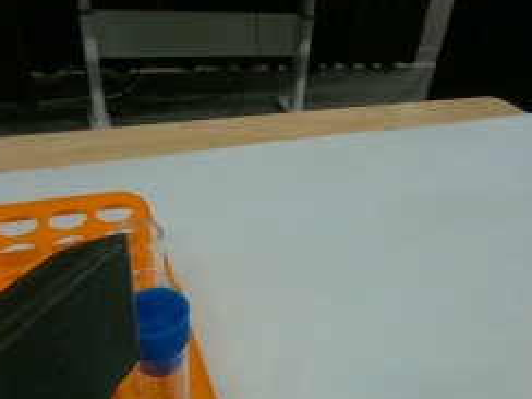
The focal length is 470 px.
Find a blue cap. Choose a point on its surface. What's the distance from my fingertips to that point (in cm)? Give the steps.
Where the fingertips would meet: pixel (366, 263), depth ≈ 11.2 cm
Blue cap: pixel (164, 328), depth ≈ 11.3 cm
Ahead = object depth - fingertip depth = 11.3 - 11.2 = 0.1 cm
Right of the fingertips ≈ -4.8 cm
Down from the fingertips ≈ 1.6 cm
Straight-line distance = sqrt(ahead^2 + right^2 + down^2) = sqrt(0.1^2 + (-4.8)^2 + 1.6^2) = 5.1 cm
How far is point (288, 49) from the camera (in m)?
1.819
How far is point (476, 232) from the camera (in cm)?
37.5
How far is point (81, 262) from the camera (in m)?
0.073
